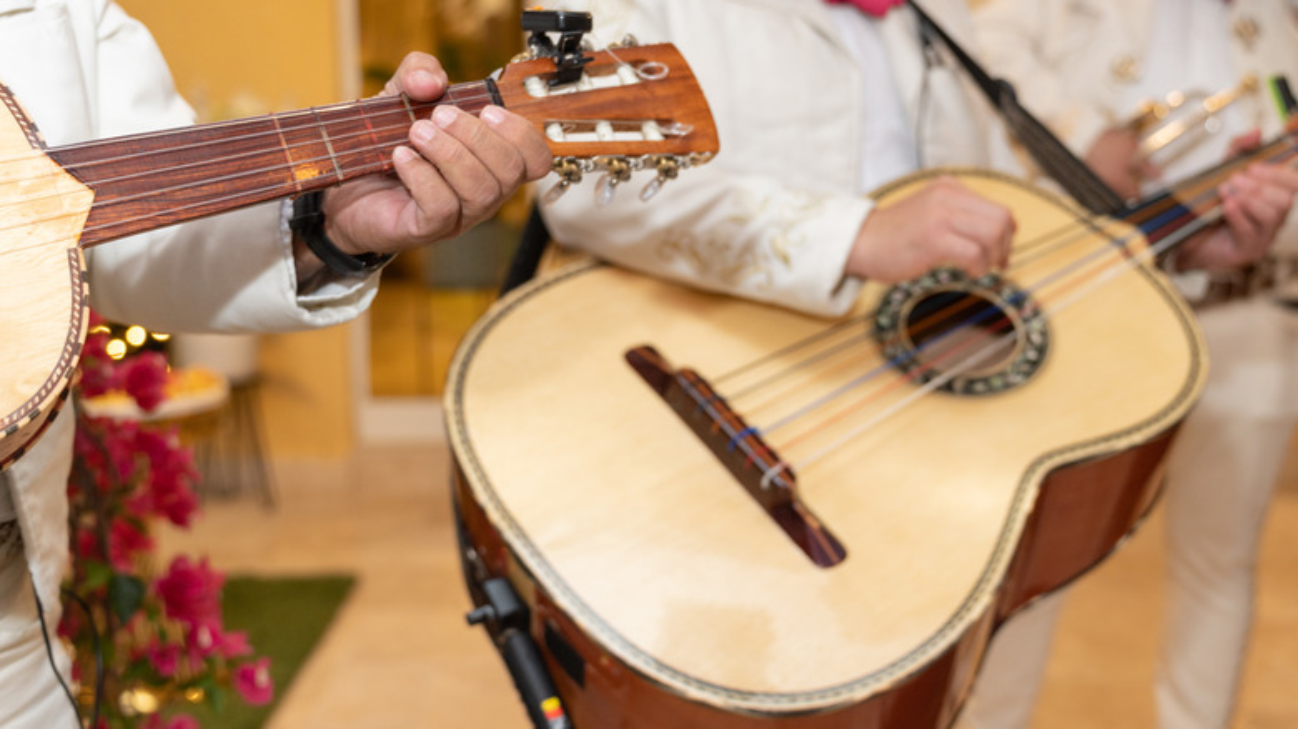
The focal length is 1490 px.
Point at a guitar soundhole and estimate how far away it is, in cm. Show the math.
Pixel: (962, 332)
Edge pixels: (874, 318), (1047, 345)
Apparent size = sqrt((1047 - 874)^2 + (345 - 318)^2) = 175 px
Real size: about 15.9 cm
Distance from the camera = focal length * real size / apparent size = 1490 * 15.9 / 175 = 135.4 cm
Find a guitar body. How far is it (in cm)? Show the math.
Pixel: (886, 491)
Edge pixels: (466, 538), (1172, 431)
Apparent size = sqrt((1172 - 466)^2 + (538 - 431)^2) = 714 px
Real size: about 55.7 cm
Distance from the camera = focal length * real size / apparent size = 1490 * 55.7 / 714 = 116.2 cm
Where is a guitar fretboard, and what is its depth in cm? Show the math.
Pixel: (243, 162)
Edge pixels: (97, 192), (496, 102)
Apparent size = sqrt((496 - 97)^2 + (192 - 102)^2) = 409 px
Real size: about 25.0 cm
Distance from the camera = focal length * real size / apparent size = 1490 * 25.0 / 409 = 91.1 cm
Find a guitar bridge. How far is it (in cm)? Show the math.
Pixel: (739, 451)
Edge pixels: (641, 347), (839, 561)
Apparent size = sqrt((839 - 641)^2 + (561 - 347)^2) = 292 px
Real size: about 22.7 cm
Distance from the camera = focal length * real size / apparent size = 1490 * 22.7 / 292 = 115.8 cm
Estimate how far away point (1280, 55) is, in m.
1.792
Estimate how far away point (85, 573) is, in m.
1.398
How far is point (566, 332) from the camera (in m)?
1.255
